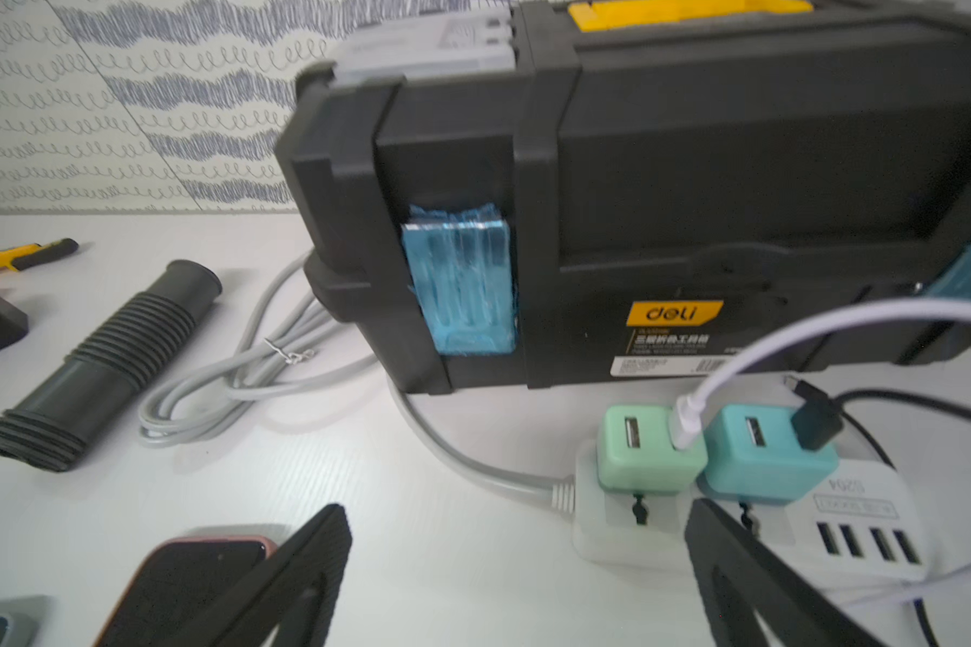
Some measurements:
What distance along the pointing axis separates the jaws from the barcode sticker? 13.1 centimetres
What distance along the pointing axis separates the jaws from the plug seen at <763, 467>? 4.3 centimetres
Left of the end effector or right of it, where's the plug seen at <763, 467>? Right
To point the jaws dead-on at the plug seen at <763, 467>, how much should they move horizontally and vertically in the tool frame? 9.9 centimetres to the right, 2.8 centimetres down
